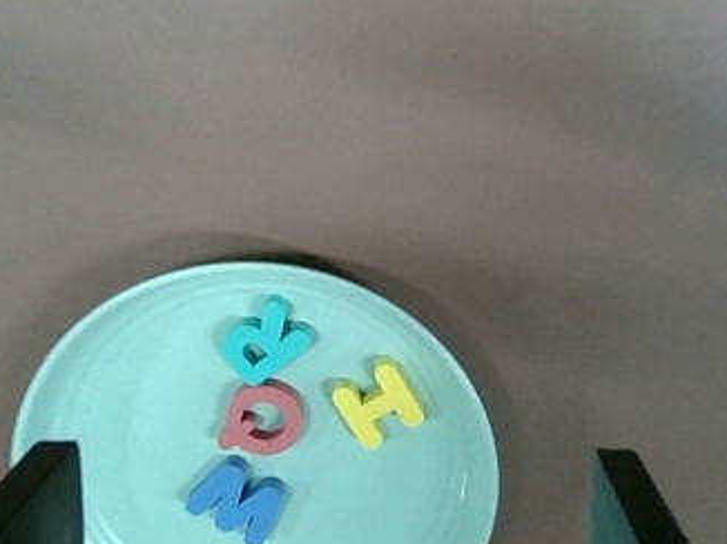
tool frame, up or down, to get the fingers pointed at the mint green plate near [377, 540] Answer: Down
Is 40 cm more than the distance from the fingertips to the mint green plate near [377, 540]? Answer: Yes
